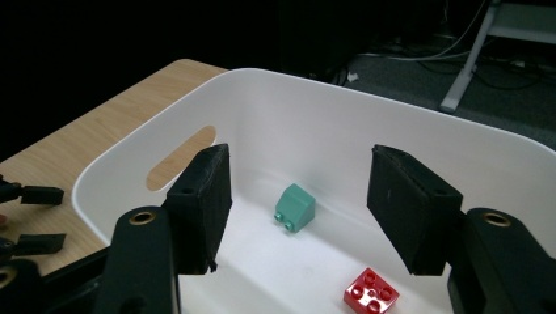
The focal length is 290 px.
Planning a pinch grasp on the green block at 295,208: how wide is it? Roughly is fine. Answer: Width-wise, the green block at 295,208 comes in at 0.04 m.
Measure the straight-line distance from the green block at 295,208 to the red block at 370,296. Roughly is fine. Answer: The distance of the green block at 295,208 from the red block at 370,296 is about 0.10 m.
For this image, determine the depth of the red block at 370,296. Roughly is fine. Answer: The red block at 370,296 appears at a camera distance of 0.23 m.
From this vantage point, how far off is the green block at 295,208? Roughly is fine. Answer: The distance from the camera to the green block at 295,208 comes out to 0.29 m.
